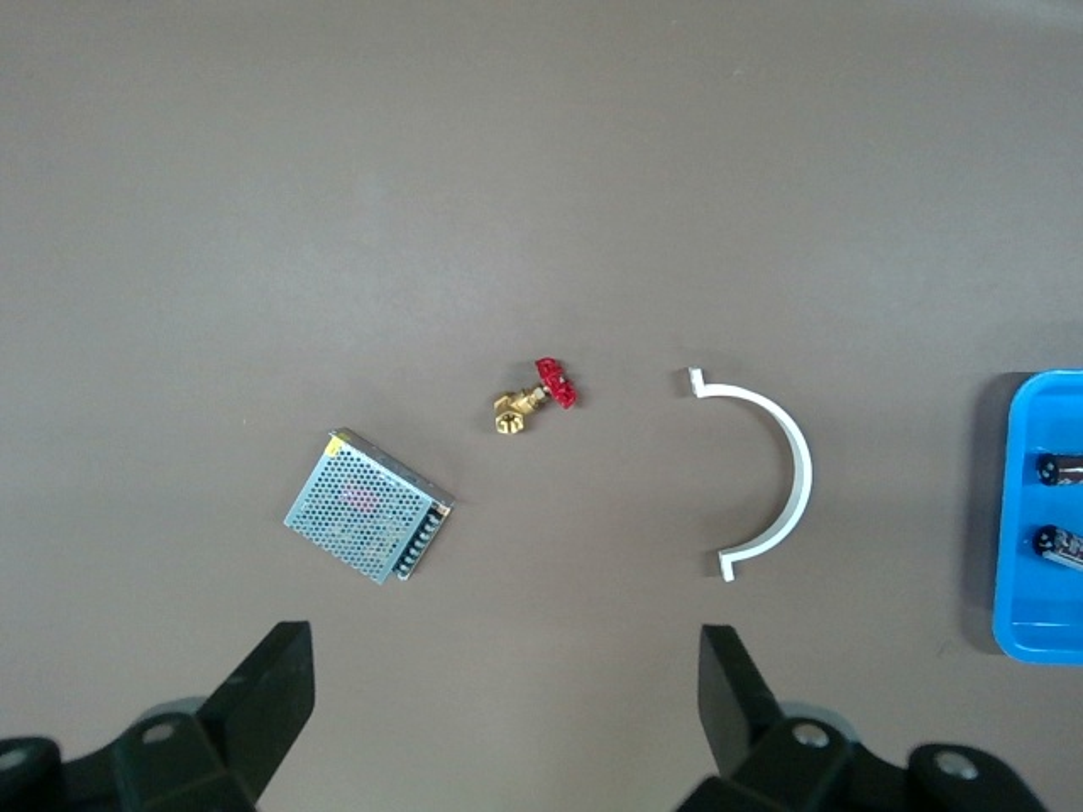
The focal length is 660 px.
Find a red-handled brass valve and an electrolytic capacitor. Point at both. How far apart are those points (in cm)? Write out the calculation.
Red-handled brass valve: at (513, 406), depth ~ 59.0 cm
Electrolytic capacitor: at (1058, 469), depth ~ 57.1 cm
Difference in the image plane ~ 48.2 cm
Depth difference = 59.0 - 57.1 = 1.9 cm
Total distance = sqrt(difference in the image plane**2 + depth difference**2) = sqrt(48.2**2 + 1.9**2) = 48.2 cm
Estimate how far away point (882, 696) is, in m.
0.629
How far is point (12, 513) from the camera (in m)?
0.667
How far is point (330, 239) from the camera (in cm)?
61.5
